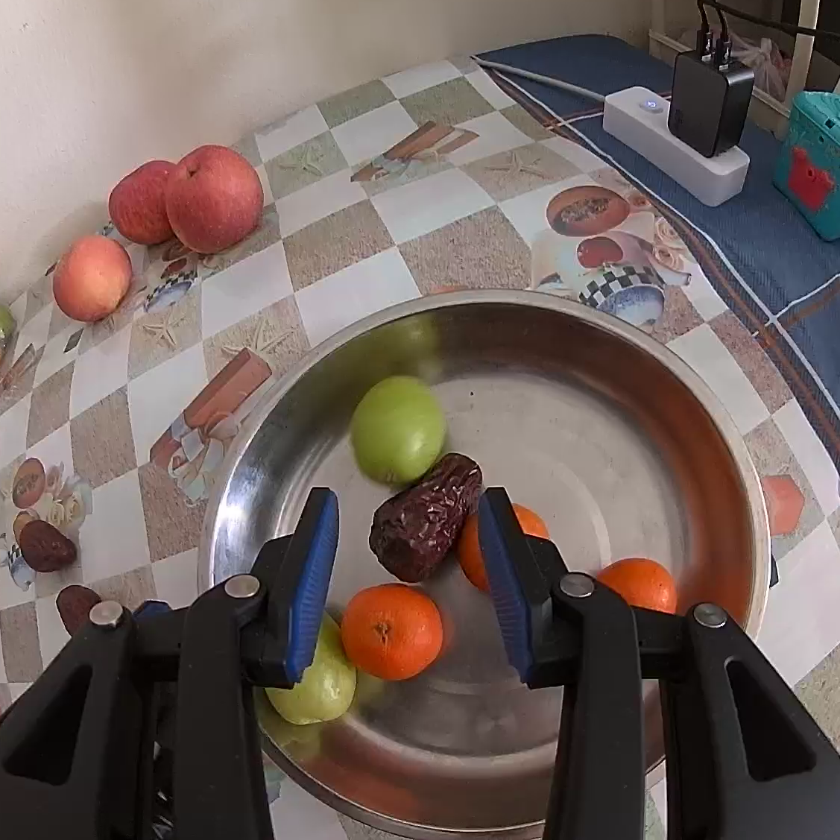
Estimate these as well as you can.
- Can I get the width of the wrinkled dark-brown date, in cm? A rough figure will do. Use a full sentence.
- To grasp the wrinkled dark-brown date, the gripper must open about 3 centimetres.
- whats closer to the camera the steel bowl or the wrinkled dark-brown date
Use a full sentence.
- When the steel bowl and the wrinkled dark-brown date are compared by distance to the camera, the closer is the wrinkled dark-brown date.
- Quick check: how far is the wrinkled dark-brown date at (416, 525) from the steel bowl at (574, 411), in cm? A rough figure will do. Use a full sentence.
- The vector from the wrinkled dark-brown date at (416, 525) to the steel bowl at (574, 411) has a length of 9 centimetres.
